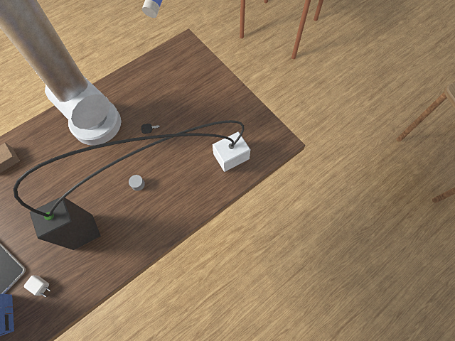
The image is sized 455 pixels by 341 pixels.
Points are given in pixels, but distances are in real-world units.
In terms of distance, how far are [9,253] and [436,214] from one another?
1809mm

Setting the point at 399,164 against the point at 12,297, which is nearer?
the point at 12,297

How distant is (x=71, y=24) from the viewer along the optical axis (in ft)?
7.06

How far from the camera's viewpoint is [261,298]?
4.772 feet

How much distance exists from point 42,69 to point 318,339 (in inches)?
57.33

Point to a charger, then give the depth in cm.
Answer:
(37,285), 63.1 cm

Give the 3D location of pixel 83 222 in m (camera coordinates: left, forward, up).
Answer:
(0.291, 0.626, -0.104)

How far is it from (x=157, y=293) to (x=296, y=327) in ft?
2.17

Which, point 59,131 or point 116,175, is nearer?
point 116,175

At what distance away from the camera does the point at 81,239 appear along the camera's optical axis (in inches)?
25.62

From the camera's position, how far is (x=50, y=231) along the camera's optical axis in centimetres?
55.8

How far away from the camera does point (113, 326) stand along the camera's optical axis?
141.5cm

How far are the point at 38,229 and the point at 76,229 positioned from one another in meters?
0.07

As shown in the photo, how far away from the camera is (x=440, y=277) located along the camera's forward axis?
1481 millimetres

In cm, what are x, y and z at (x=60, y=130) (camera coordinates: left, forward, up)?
(43.4, 80.1, 10.4)

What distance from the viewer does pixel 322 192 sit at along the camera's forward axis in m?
1.65

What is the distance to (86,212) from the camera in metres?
0.67

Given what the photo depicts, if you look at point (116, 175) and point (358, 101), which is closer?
point (116, 175)
